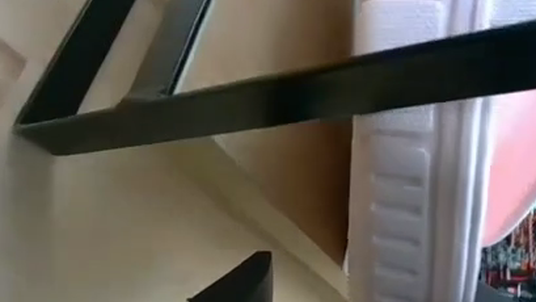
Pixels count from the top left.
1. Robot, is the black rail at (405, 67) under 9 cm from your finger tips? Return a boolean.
True
